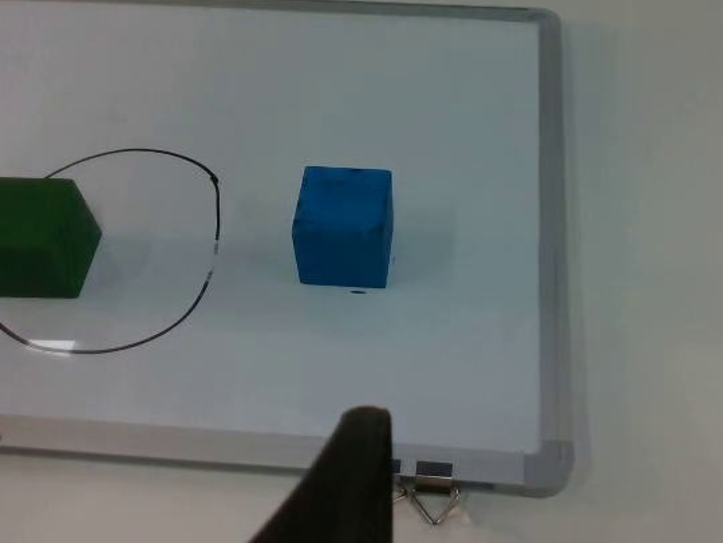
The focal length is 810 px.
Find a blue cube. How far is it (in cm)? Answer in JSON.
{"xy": [344, 227], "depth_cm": 43.1}
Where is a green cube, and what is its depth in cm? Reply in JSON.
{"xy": [47, 237], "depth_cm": 43.3}
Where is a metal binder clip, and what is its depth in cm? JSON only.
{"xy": [434, 492], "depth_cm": 39.3}
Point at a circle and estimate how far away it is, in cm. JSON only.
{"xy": [213, 251], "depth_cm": 48.7}
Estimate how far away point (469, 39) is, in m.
0.609
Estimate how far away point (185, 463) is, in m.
0.407
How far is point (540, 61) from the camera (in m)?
0.591
